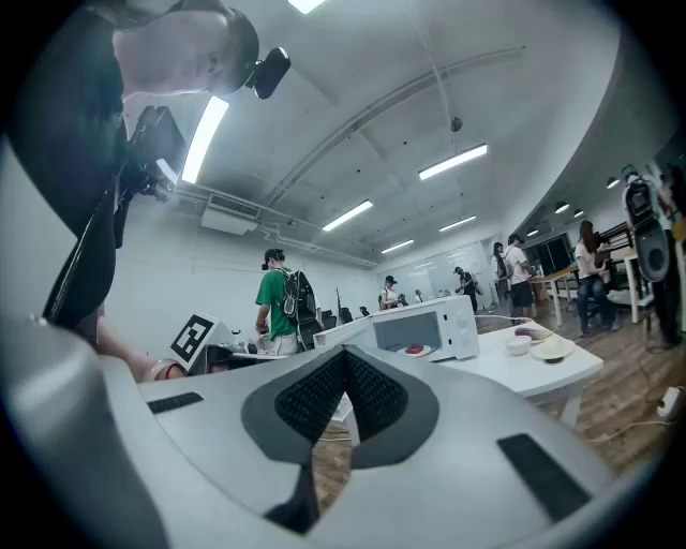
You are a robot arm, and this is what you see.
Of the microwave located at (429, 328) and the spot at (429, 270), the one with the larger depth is the spot at (429, 270).
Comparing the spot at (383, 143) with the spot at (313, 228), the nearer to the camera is the spot at (383, 143).
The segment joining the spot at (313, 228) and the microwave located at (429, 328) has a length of 4.10 meters.
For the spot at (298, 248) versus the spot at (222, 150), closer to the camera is the spot at (222, 150).
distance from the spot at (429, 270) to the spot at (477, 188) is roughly 3.15 meters
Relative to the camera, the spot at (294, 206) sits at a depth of 3.65 meters.
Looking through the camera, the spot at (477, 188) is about 3.63 meters away.
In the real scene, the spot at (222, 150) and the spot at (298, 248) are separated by 2.88 meters, point to point.
